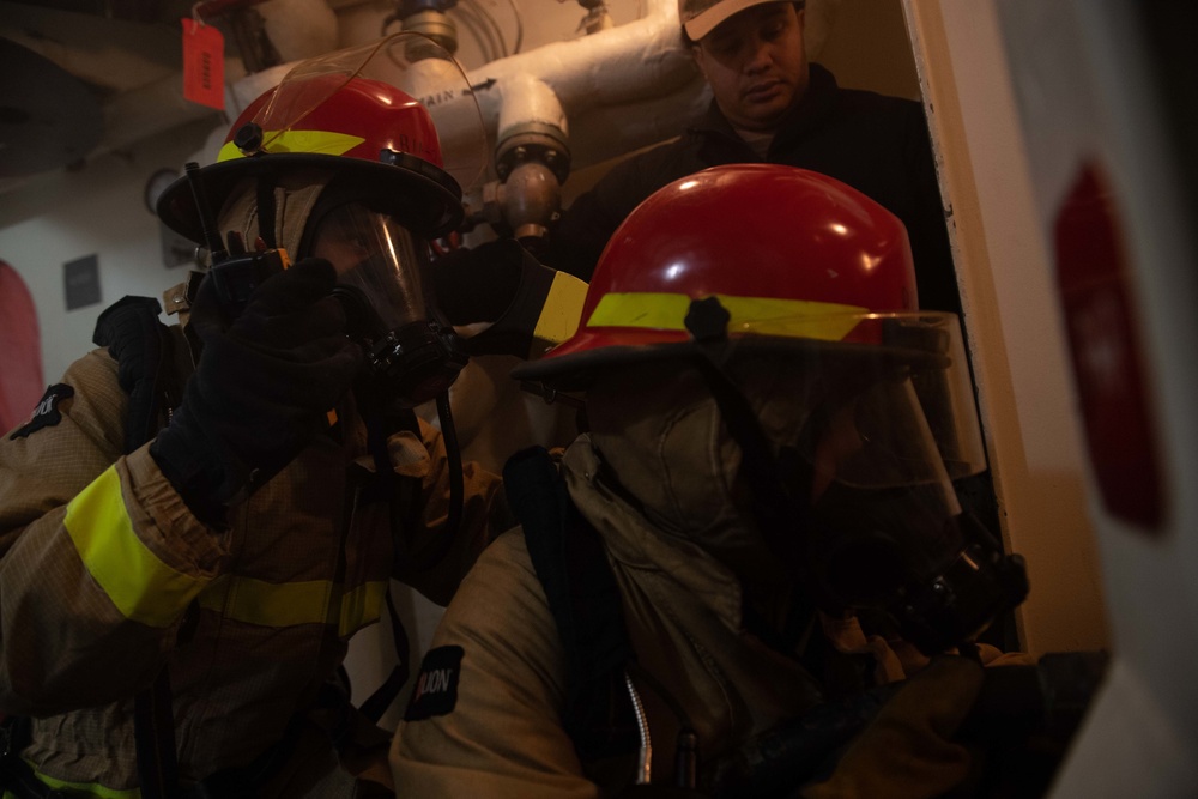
Question: Distance from the red paper tag at [203, 64] to the black firefighting glove at [255, 388]? No need to be exact. Write numbers in words.
Answer: eight hundred eighty-one millimetres

Question: The black firefighting glove at [255, 388]: how long? No need to be exact. Write numbers in words.
Answer: two hundred thirty millimetres

Question: What's the distance to the scba face mask at [388, 298] from the camera position? No need to be exact. Write numbers in words.
Answer: one thousand sixteen millimetres

Question: Which is at less depth: the red paper tag at [203, 64] or the black firefighting glove at [255, 388]?
Answer: the black firefighting glove

Question: Test: the black firefighting glove at [255, 388] width greater than 80 millimetres? (Y/N)
Answer: Y

Question: What distance is the red firefighter helmet at [739, 265] from the camera at? No need to be exact. Write numbers in words.
Answer: eight hundred millimetres

Question: Estimate the physical length of the scba face mask at [388, 298] from the picture. No need to be exact. Write numbers in words.
Answer: two hundred twenty-nine millimetres

